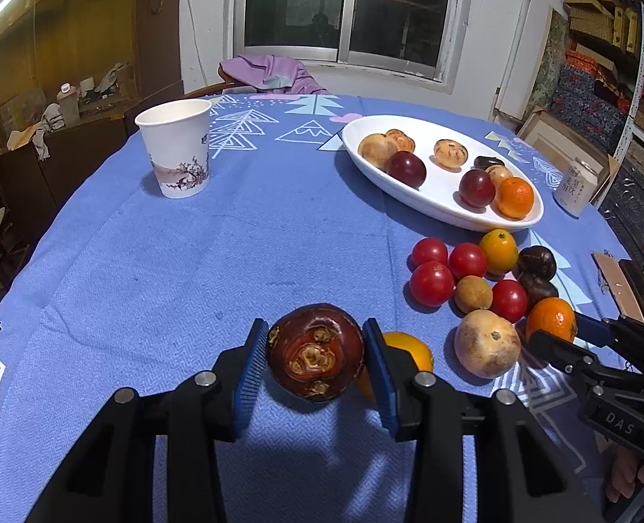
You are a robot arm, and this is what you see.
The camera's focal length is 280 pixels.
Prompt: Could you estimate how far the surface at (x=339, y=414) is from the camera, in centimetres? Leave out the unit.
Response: 12.7

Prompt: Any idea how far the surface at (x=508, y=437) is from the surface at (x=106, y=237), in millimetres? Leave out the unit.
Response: 278

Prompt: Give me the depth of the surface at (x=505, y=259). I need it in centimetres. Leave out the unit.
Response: 18.6

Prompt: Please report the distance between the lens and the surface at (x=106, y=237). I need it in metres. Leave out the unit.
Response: 0.186

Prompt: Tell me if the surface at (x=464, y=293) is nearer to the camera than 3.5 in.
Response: no

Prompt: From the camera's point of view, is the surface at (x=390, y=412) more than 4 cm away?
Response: yes

